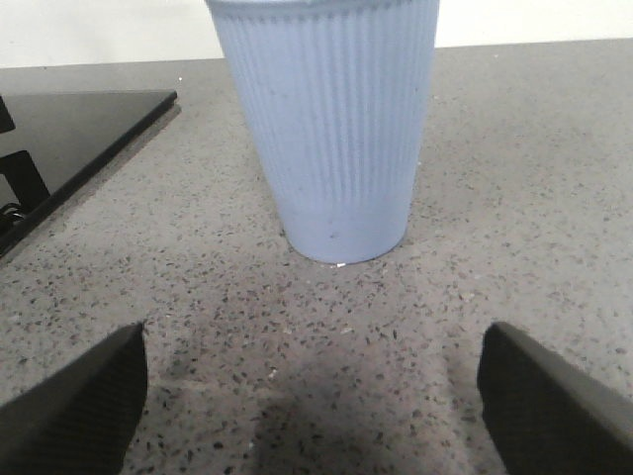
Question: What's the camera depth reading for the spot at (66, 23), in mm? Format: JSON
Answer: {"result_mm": 484}

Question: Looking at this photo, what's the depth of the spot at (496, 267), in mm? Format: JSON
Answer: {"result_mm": 194}

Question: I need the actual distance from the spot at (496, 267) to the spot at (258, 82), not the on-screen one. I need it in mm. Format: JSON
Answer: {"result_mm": 120}

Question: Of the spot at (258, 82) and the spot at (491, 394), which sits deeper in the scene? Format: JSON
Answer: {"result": "spot at (258, 82)"}

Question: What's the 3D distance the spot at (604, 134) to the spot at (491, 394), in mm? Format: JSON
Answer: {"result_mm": 231}

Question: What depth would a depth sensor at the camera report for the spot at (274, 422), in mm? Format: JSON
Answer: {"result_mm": 149}

